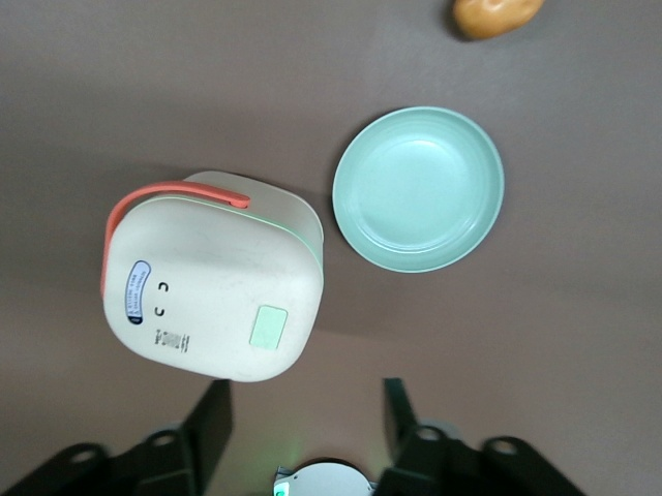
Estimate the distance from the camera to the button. 35.1 cm
